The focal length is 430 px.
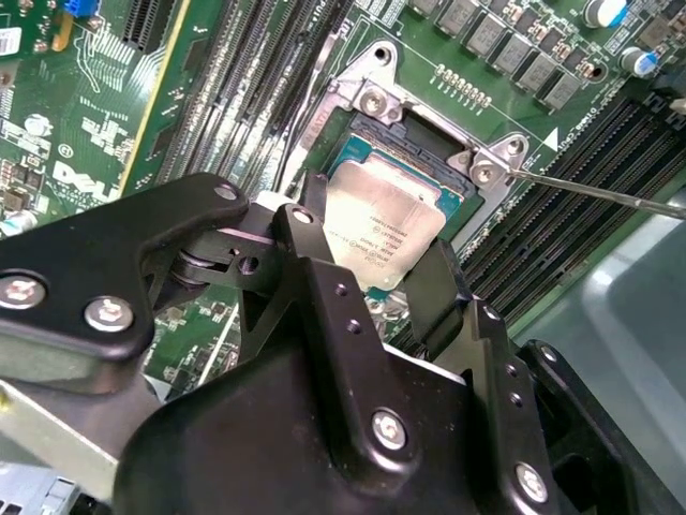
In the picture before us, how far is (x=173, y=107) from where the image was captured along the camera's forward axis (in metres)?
0.130

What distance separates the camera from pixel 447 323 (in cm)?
13.1

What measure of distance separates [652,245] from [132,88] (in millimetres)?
199

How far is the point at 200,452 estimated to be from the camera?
0.178 feet

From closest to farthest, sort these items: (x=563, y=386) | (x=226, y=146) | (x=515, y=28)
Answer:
(x=563, y=386)
(x=515, y=28)
(x=226, y=146)

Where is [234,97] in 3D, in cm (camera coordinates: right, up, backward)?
(-3.6, 5.3, -14.2)

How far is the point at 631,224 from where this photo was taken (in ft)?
0.533

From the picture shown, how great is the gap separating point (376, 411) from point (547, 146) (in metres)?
0.123

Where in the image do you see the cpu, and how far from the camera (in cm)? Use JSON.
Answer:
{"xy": [386, 221], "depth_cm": 15.1}

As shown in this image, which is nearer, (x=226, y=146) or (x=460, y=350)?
(x=460, y=350)

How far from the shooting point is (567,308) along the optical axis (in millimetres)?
179

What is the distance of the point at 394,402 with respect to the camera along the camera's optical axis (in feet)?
0.227

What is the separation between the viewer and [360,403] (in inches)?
2.56

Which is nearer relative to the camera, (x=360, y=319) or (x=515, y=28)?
(x=360, y=319)

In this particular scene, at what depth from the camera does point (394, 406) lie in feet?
0.224

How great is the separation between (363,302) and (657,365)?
113mm

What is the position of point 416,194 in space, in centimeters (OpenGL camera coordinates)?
(2.6, 2.1, -14.8)

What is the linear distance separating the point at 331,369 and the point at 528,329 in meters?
0.148
